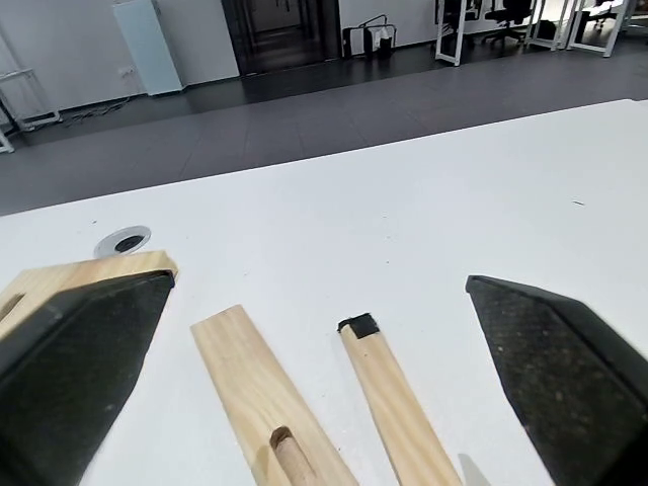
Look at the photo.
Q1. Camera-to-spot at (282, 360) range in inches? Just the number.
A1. 7.7

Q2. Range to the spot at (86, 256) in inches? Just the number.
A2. 12.7

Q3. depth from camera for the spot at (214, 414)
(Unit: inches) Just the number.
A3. 7.0

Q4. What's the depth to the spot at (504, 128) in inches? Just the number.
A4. 16.8

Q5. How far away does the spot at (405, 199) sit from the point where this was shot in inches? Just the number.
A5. 12.6

